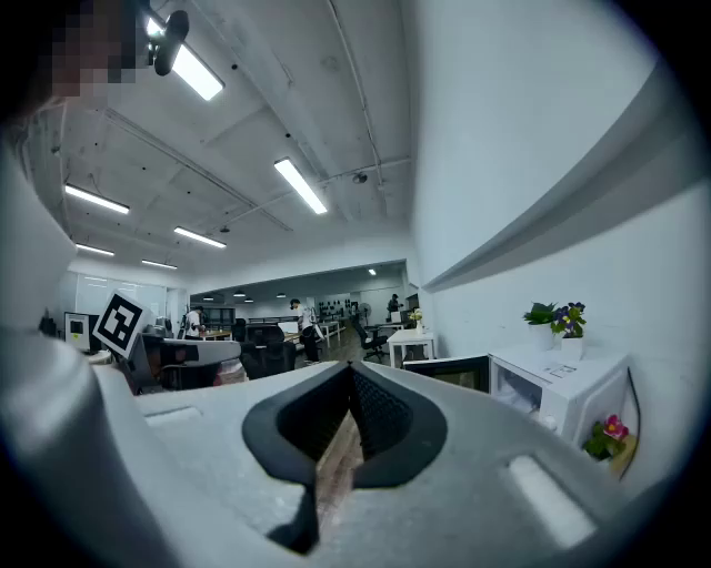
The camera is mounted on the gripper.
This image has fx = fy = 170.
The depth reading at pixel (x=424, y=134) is 111.4 cm.
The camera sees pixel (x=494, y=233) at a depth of 61.0 cm.
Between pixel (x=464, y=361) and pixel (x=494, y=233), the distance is 57.1 cm.
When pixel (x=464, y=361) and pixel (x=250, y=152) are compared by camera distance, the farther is pixel (x=250, y=152).
